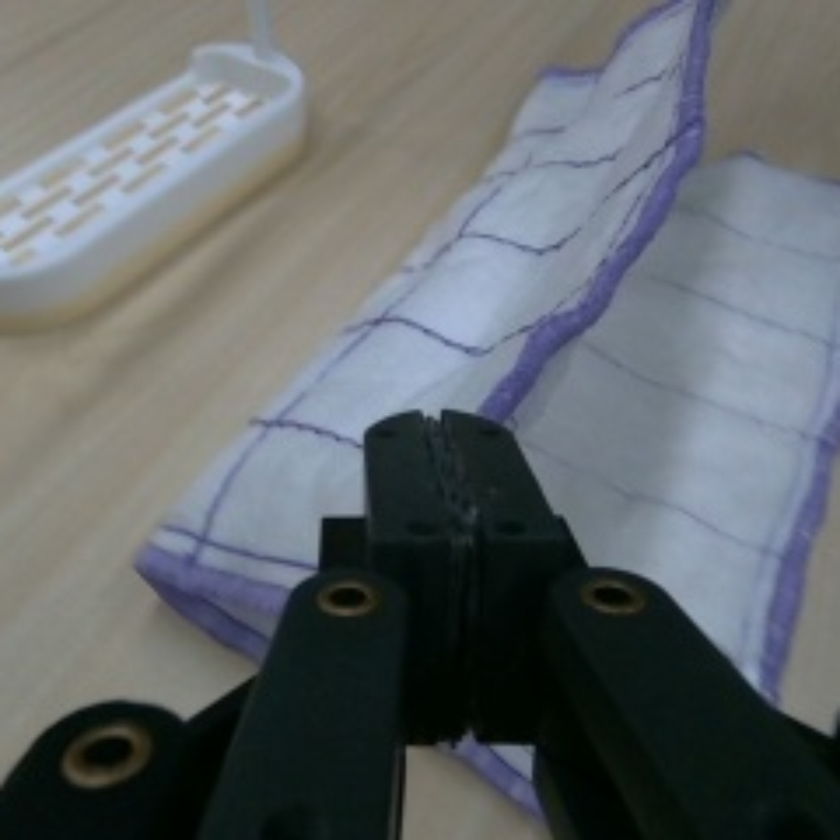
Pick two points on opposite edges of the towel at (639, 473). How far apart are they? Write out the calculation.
Actual span: about 16.1 cm
Opposite edges: (400, 269), (797, 608)
Apparent span = sqrt((797 - 400)^2 + (608 - 269)^2) = 522 px
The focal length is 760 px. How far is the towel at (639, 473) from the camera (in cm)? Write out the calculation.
Depth = focal length * actual span / apparent span = 760 * 16.1 / 522 = 23.4 cm
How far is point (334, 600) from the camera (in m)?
0.07
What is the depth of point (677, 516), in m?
0.21
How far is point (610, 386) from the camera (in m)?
0.24
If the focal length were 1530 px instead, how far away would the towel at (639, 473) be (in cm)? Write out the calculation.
Depth = focal length * actual span / apparent span = 1530 * 16.1 / 522 = 47.2 cm
